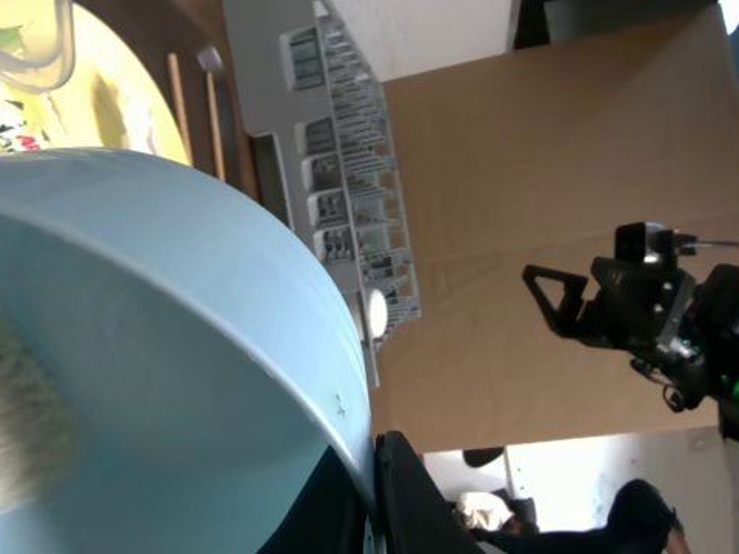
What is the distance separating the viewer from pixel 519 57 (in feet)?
3.455

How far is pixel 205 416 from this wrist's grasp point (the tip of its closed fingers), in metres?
0.072

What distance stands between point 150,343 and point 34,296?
0.103 feet

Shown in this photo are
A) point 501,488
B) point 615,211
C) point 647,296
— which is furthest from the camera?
point 501,488

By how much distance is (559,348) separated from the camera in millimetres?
1046

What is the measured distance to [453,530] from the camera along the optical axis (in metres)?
0.062

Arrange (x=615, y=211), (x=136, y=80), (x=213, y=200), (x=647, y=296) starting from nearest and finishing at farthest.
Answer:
(x=213, y=200)
(x=136, y=80)
(x=647, y=296)
(x=615, y=211)

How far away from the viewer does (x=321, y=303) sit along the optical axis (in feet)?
0.315

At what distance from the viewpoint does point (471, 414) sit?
1078 mm

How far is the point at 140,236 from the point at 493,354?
1.055m

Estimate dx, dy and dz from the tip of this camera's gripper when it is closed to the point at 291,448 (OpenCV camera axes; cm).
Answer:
(-2.1, 1.5, 4.8)

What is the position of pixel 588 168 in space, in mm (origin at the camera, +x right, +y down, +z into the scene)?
(453, -224, 1034)

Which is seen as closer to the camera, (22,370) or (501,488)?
(22,370)

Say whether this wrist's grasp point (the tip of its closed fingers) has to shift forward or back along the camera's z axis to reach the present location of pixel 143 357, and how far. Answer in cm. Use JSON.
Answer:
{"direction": "forward", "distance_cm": 4.8}

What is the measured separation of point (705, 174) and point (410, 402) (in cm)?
76.3

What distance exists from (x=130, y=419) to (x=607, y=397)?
106.7 cm

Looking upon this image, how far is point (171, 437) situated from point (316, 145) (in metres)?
0.429

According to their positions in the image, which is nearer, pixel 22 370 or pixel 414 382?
pixel 22 370

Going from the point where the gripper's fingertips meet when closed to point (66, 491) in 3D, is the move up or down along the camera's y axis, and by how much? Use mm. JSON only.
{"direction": "down", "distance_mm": 28}

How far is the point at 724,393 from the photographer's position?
45.9cm

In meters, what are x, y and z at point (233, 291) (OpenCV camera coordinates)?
(-0.020, 0.002, 0.074)

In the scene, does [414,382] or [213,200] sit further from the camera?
[414,382]

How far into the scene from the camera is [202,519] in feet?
0.477

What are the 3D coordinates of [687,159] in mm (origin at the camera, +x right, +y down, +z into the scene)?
(639, -237, 1003)

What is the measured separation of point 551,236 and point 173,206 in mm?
1052

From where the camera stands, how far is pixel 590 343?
49.5 cm

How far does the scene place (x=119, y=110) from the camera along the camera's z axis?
323 mm
